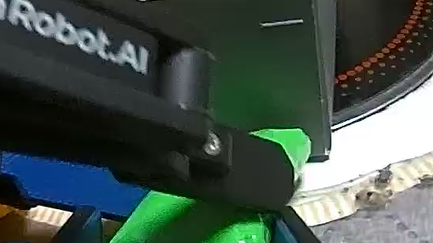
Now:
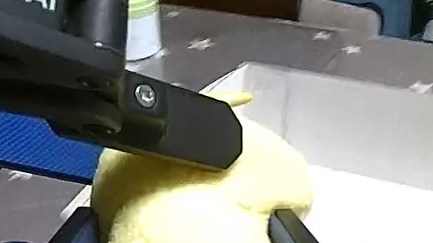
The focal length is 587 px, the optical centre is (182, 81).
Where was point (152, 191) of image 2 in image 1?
moved
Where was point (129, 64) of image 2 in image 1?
out of view
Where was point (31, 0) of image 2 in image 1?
moved
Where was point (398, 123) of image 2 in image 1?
out of view
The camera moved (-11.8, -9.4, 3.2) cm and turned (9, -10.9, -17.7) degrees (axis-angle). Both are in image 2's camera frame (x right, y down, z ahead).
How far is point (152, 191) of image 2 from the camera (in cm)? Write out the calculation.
In image 1: it moved, so can't triangulate
Estimated depth ≈ 14.4 cm
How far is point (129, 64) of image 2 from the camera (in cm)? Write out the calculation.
In image 1: out of view, so can't triangulate
Estimated depth ≈ 61.1 cm
